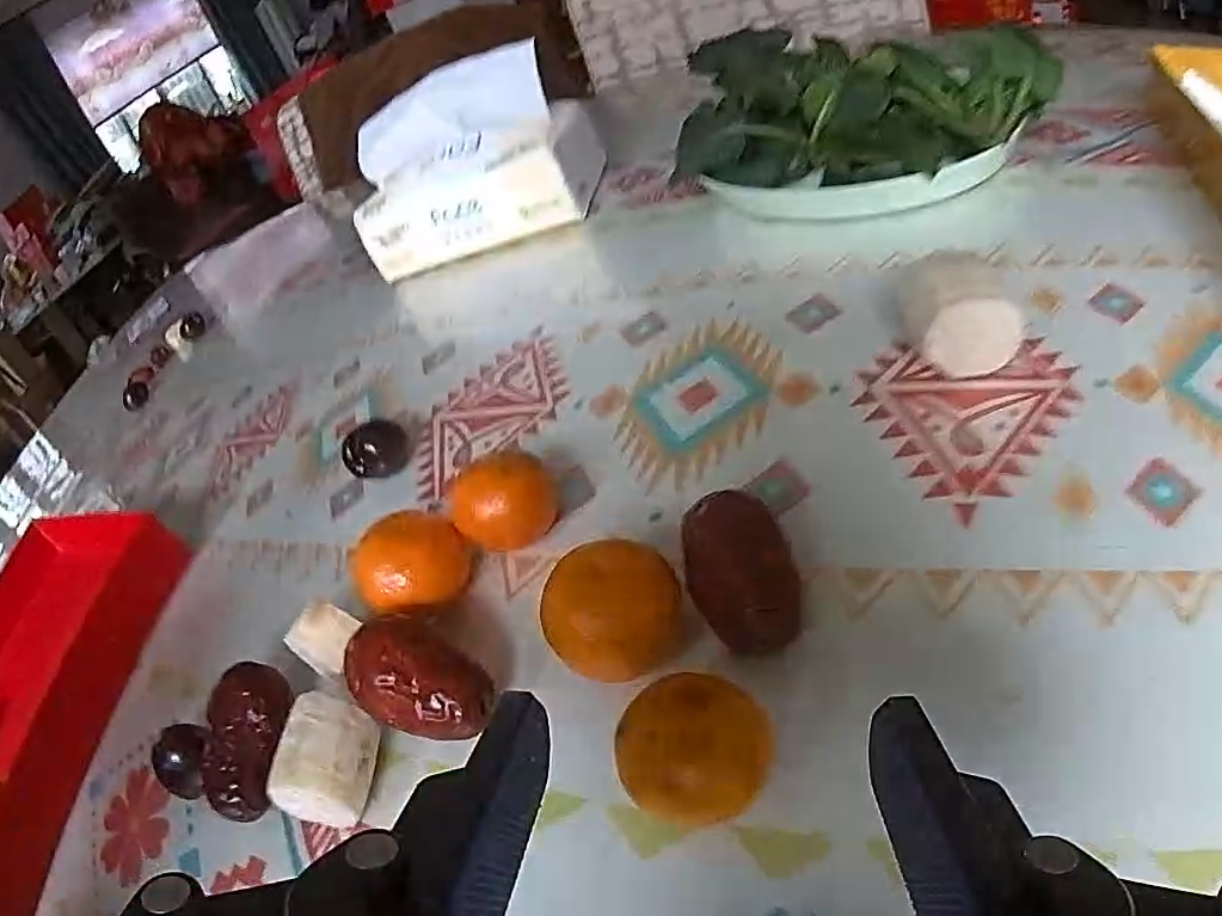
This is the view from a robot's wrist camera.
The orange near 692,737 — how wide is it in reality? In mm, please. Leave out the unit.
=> 32
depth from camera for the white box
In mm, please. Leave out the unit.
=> 382
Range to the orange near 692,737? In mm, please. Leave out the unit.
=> 142
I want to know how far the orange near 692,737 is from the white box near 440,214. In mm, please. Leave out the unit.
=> 359
